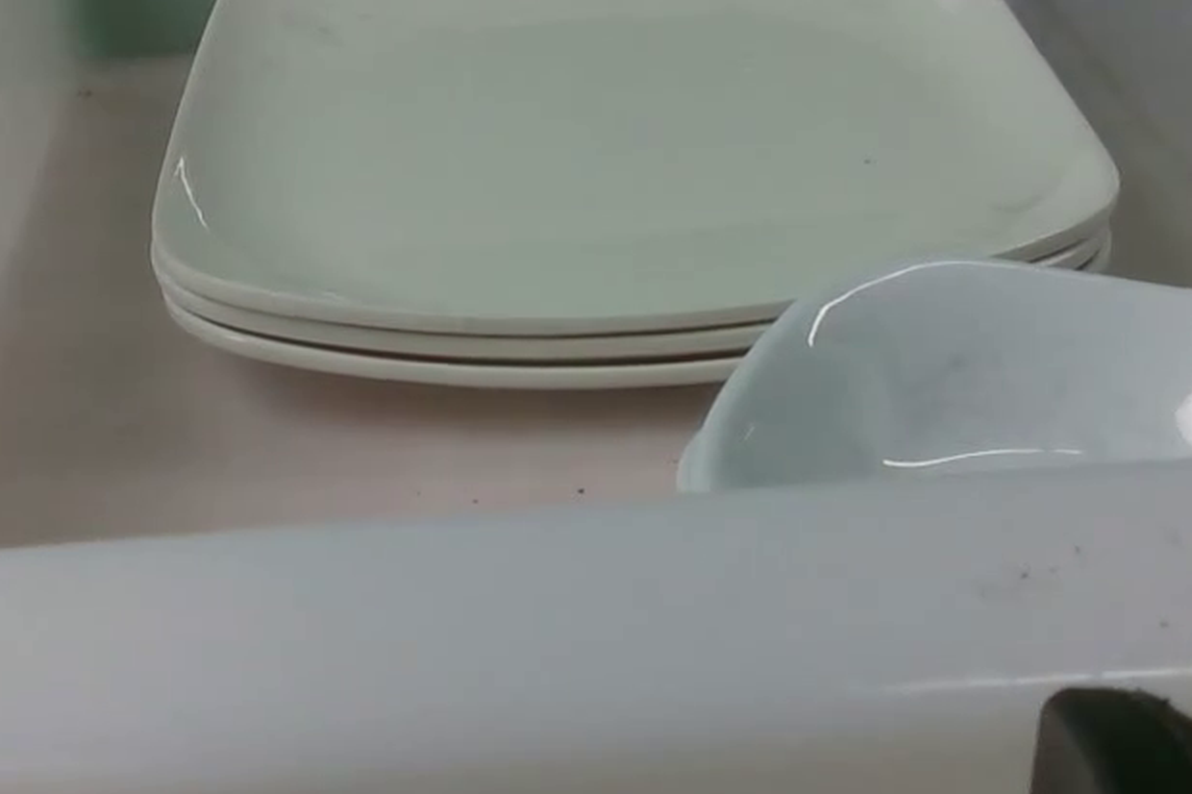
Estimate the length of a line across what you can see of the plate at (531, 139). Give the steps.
Actual size ~ 23.5 cm
Opposite edges: (167, 158), (1066, 93)
Size in the image = sqrt((1066 - 167)**2 + (158 - 93)**2) = 901 px
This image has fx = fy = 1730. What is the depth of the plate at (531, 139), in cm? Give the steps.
Depth = focal length * actual size / size in the image = 1730 * 23.5 / 901 = 45.1 cm
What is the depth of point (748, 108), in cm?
49.8
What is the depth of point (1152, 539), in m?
0.146
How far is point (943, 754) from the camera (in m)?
0.138
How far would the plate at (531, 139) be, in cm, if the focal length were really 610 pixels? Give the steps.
Depth = focal length * actual size / size in the image = 610 * 23.5 / 901 = 15.9 cm
